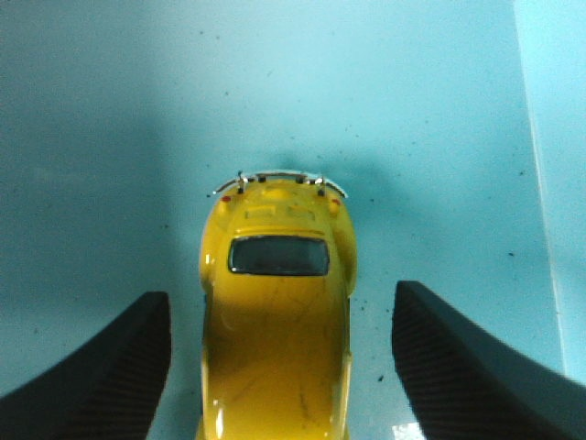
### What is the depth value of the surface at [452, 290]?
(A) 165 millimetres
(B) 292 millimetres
(A)

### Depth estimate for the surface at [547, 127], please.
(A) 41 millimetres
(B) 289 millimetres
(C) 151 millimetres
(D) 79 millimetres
(C)

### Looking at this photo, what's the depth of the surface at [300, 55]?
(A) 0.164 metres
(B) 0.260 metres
(A)

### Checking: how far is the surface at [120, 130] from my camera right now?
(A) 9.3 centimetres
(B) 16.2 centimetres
(B)

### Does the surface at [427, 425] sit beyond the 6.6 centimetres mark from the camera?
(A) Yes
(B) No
(A)

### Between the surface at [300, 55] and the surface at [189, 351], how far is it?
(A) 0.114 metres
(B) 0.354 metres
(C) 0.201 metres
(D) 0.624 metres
(A)

